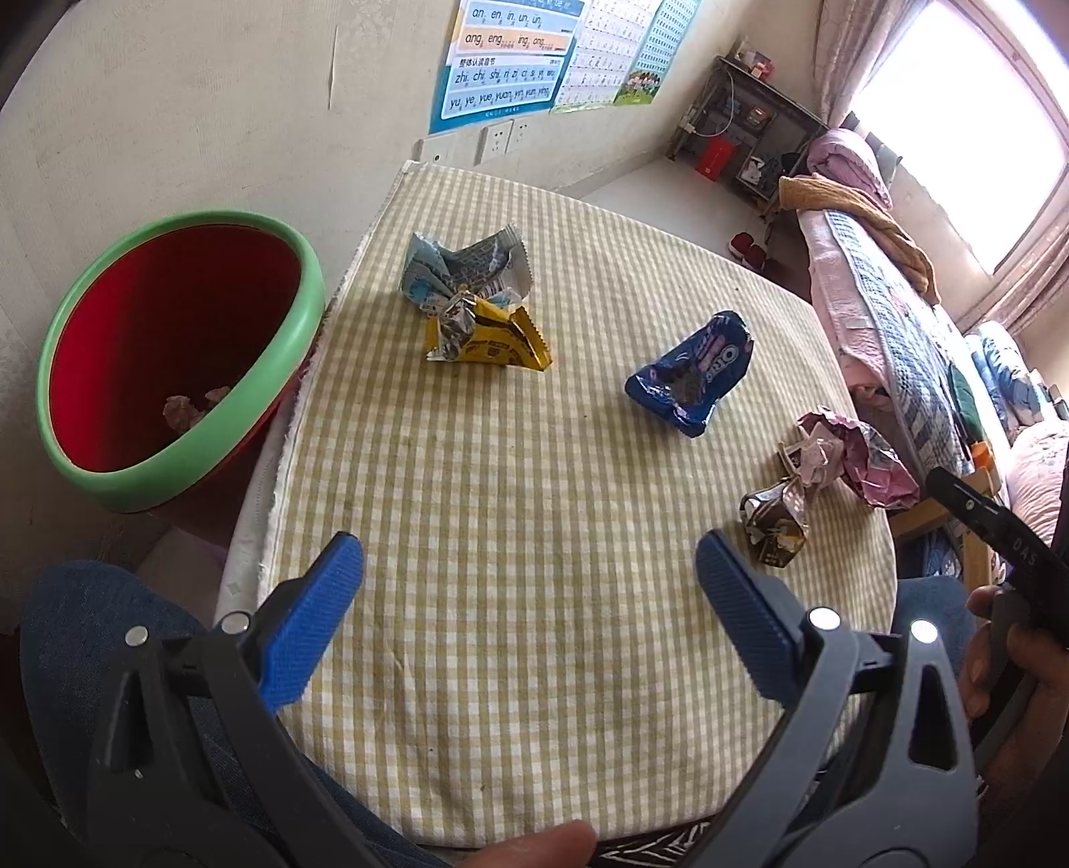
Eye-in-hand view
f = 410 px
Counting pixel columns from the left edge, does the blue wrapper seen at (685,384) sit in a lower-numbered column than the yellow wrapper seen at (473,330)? no
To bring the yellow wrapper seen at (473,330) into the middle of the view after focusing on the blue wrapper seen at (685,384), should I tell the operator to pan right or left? left
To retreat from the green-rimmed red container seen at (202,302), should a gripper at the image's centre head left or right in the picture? right
